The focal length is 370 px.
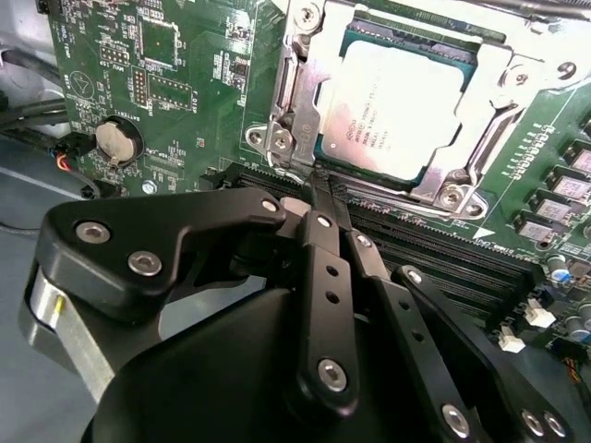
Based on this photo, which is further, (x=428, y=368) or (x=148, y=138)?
(x=148, y=138)

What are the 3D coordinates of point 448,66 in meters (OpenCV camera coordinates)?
(0.048, -0.048, 0.114)

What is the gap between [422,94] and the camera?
120 millimetres

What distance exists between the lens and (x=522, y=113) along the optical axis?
117 millimetres

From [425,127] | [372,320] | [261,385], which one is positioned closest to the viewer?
[261,385]

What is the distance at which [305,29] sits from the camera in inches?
4.74

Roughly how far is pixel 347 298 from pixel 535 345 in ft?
0.496

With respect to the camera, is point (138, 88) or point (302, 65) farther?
point (138, 88)

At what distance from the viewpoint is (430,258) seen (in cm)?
16.4

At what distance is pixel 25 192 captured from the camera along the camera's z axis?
19.4 cm

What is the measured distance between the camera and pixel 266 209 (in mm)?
109

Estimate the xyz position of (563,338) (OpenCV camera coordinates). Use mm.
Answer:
(130, 57, 174)

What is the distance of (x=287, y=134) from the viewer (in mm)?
144

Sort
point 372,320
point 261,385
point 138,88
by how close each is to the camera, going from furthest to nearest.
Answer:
point 138,88 → point 372,320 → point 261,385

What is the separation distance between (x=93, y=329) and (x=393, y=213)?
125mm

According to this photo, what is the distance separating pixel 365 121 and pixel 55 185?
0.567 ft

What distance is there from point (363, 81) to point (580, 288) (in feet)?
0.420

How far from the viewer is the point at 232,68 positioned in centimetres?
14.0

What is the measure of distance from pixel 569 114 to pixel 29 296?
16.0 centimetres

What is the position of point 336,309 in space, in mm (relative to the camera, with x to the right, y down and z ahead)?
(9, 19, 78)

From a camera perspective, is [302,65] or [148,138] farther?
[148,138]

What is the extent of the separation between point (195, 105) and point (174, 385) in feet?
0.411

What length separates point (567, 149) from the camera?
4.90 inches
